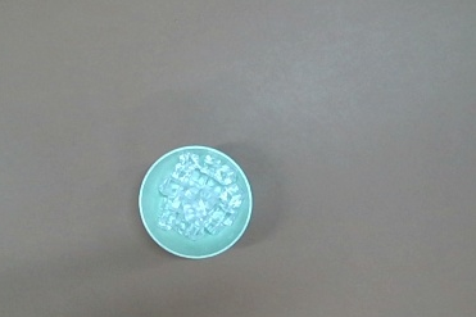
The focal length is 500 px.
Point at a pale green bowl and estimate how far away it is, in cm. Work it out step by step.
Location: (173, 243)
Endpoints: (139, 202), (252, 202)
Apparent size = 252 - 139 = 113 px
Physical size ≈ 13.6 cm
Distance from the camera = focal length · physical size / apparent size = 500 · 13.6 / 113 = 60.2 cm
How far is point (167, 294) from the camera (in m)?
0.66
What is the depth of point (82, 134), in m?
0.64
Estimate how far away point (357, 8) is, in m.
0.61
